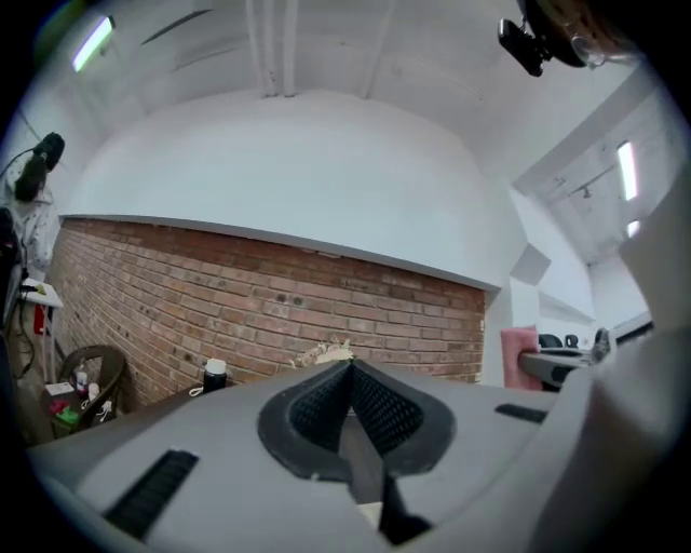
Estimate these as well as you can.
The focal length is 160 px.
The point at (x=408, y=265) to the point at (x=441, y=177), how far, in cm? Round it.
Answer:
Best guess: 68 centimeters.
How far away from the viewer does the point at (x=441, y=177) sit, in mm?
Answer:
That's 850 millimeters.
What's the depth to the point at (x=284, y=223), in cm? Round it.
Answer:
The camera is 60 centimeters from the point at (x=284, y=223).
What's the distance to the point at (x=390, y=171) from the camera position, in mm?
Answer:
Depth: 778 millimeters.
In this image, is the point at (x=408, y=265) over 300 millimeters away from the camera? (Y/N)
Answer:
Y
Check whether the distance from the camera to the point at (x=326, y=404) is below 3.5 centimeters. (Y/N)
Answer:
N
